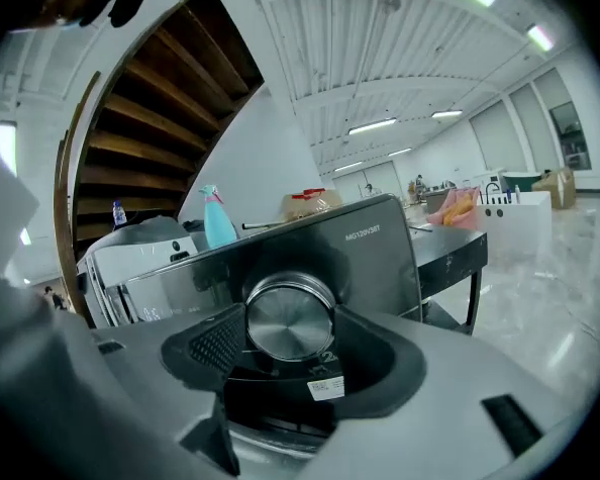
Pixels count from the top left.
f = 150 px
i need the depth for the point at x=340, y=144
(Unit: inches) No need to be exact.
158
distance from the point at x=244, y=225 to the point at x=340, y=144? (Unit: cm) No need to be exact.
451
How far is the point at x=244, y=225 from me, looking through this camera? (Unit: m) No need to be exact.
0.82
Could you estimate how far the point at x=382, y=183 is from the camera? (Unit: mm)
4838
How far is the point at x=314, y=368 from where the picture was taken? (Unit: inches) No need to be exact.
4
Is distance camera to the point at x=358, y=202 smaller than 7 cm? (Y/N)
N
